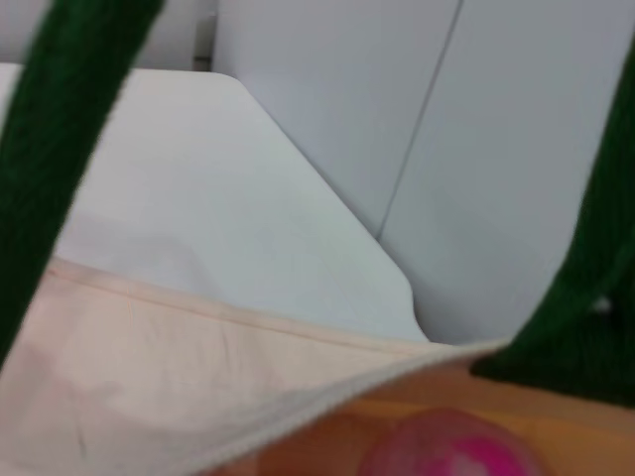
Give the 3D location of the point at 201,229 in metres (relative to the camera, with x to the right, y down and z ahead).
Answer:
(-0.090, -0.007, 0.443)

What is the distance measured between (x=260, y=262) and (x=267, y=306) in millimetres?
48

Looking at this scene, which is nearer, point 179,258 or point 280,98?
point 179,258

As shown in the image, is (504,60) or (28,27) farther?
(28,27)

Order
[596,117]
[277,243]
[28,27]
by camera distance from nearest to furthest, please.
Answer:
[596,117] → [277,243] → [28,27]

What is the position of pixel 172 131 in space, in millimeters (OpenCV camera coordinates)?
(-141, -100, 559)

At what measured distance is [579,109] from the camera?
0.335 meters

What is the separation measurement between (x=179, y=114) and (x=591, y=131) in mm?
392

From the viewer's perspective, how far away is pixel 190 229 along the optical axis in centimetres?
44.0

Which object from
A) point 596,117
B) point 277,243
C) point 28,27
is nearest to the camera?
point 596,117

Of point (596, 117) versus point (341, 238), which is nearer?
point (596, 117)

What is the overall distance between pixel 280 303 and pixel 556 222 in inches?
6.95

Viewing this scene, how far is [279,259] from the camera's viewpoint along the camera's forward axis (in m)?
0.434

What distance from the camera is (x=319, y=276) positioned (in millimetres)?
427

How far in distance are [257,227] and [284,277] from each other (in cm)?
6.1

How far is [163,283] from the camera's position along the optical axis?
1.264 feet

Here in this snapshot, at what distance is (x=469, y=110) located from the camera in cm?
40.3

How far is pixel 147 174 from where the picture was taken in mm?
489

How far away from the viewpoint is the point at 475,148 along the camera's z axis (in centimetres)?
40.1

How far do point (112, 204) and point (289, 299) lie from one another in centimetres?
15.5

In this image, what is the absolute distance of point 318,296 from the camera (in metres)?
0.409

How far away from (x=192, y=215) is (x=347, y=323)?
0.150m

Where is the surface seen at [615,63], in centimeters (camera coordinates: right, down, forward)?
(15.1, -9.1, 31.5)
